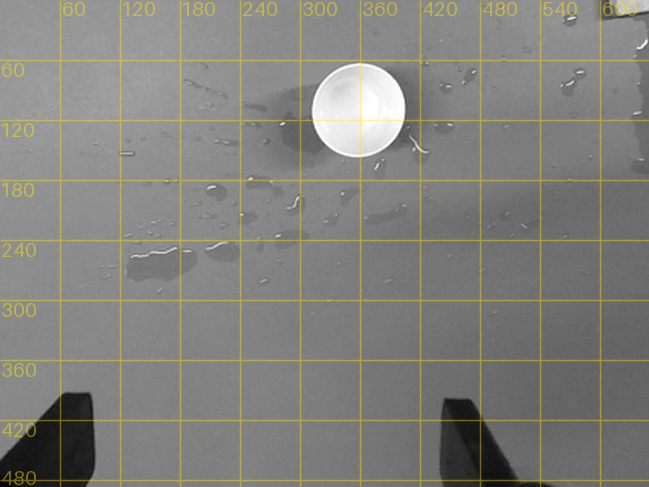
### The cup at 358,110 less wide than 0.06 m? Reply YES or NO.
NO

